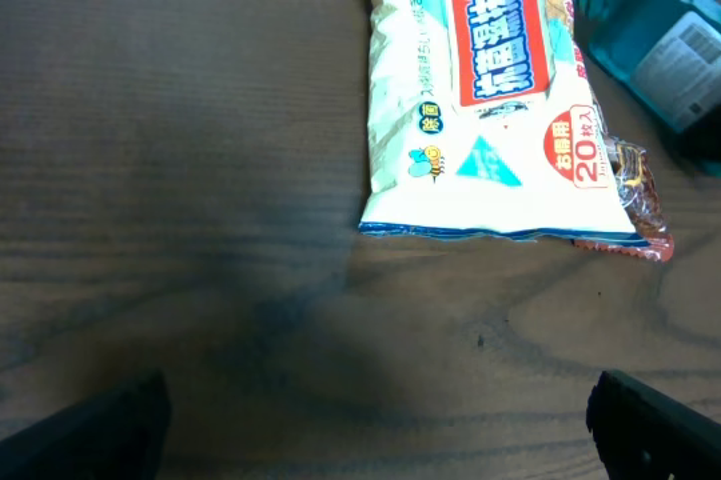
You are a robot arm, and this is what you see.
Q1. the move, not forward, that aims the claw at the barcode at (708,47)?
A1. 183 mm right, 64 mm up

Q2. Which direction along each gripper axis, and how far, to get the fingertips on the snack packet at (490,142)?
A2. 51 mm right, 27 mm up, 121 mm forward

Q3. The barcode at (708,47): still ahead of the fingertips after they advance 80 mm in the direction they face? Write 1 for yes and 0 for no.
A3. 1

